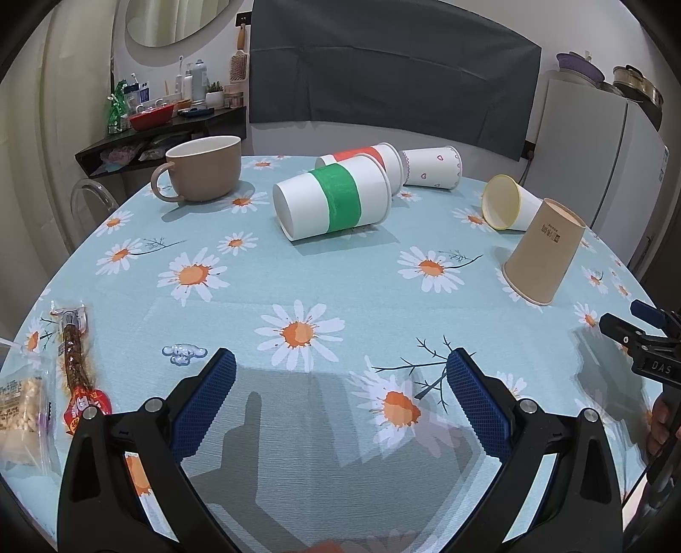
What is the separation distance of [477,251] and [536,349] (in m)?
0.131

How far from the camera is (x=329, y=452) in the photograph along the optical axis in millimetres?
107

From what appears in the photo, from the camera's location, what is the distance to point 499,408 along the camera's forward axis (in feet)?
0.208

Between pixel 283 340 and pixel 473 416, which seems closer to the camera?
pixel 473 416

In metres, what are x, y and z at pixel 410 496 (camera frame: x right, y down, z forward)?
(0.034, 0.106, 0.090)

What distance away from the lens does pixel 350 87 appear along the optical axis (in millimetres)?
778

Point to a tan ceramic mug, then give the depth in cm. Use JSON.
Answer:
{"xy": [200, 173], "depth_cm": 25.4}

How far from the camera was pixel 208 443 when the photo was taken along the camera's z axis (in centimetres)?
10.0

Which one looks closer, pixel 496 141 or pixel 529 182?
pixel 496 141

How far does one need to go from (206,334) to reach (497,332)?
211mm

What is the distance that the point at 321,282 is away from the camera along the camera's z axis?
7.89 inches

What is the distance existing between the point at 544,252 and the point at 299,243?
0.748ft

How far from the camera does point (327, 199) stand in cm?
20.9

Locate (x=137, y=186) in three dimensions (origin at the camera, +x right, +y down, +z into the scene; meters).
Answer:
(-0.943, -0.423, 0.893)

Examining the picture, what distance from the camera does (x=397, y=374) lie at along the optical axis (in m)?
0.145

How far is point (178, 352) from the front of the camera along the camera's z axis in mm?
137

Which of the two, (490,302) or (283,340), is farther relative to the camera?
(490,302)

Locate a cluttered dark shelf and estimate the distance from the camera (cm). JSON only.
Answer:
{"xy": [161, 123], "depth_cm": 61.5}

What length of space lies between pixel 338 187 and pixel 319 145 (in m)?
0.846
